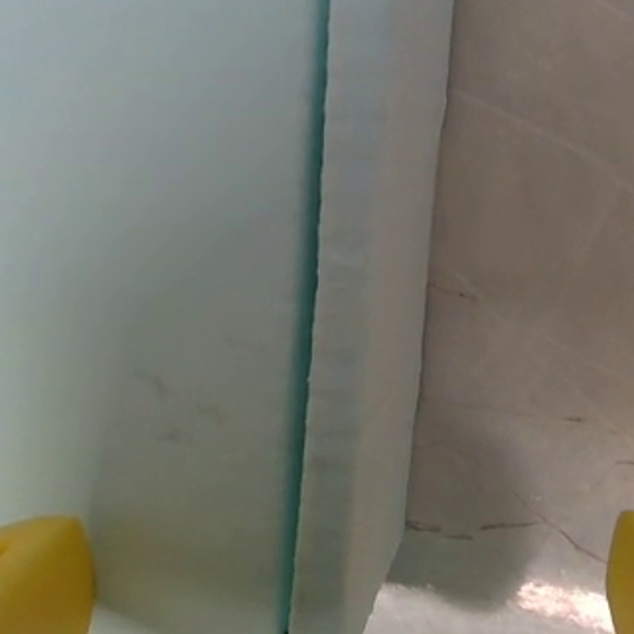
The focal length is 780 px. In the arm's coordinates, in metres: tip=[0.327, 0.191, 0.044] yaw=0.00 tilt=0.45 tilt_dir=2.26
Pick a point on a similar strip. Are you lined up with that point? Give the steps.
Similar strip: pixel (374, 279)
Going straight down, the gripper lands at: (346, 554)
Gap right in the image ≈ 0.005 m
Gap up in the image ≈ 0.034 m
Image right, in the arm's axes = (cos(yaw), sin(yaw)) = (cos(0.00), sin(0.00)) = (1.000, 0.000)
Image up, in the arm's axes = (-sin(yaw), cos(yaw)) = (0.000, 1.000)
Move = gap right * image right + gap up * image up = 0.005 * (1.000, 0.000) + 0.034 * (0.000, 1.000) = (0.005, 0.034) m
Goal = tip + move = (0.327, 0.191) + (0.005, 0.034) = (0.332, 0.225) m
Distance to move = sqrt(0.005^2 + 0.034^2) = 0.034 m
Lined up (within 0.02 m)? 0.034 >= 0.02, so no
